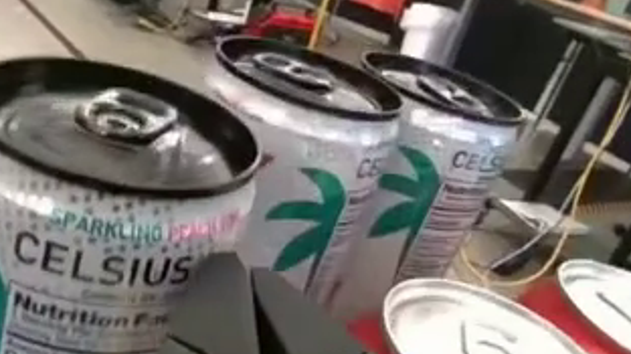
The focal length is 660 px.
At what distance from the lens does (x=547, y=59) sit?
3.997m

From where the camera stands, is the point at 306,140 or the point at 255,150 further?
the point at 306,140

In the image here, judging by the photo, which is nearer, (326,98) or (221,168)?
(221,168)

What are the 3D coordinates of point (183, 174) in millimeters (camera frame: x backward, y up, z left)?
(-109, 0, 23)

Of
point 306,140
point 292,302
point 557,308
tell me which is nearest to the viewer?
point 292,302

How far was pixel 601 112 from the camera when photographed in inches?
127.60

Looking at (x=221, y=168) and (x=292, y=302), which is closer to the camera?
(x=292, y=302)

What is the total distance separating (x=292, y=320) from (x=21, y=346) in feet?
0.163

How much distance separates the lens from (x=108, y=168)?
0.332ft

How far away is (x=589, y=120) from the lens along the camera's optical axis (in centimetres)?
325.9

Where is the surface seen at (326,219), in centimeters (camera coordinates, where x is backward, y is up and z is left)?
(-17.1, -1.1, -0.2)

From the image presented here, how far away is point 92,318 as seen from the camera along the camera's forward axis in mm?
100

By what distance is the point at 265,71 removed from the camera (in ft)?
0.565

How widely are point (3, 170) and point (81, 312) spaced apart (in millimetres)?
26

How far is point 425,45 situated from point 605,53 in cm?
188.5

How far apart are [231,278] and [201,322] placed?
1.7 centimetres

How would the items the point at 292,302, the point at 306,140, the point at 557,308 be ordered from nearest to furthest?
the point at 292,302 < the point at 306,140 < the point at 557,308

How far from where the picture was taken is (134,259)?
99mm

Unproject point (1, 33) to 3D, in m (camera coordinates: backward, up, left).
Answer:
(-3.201, 0.757, 1.641)

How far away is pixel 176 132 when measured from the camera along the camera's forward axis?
12.1 cm

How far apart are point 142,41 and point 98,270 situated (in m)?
3.802

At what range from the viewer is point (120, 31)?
12.277ft

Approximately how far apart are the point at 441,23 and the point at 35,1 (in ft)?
8.597
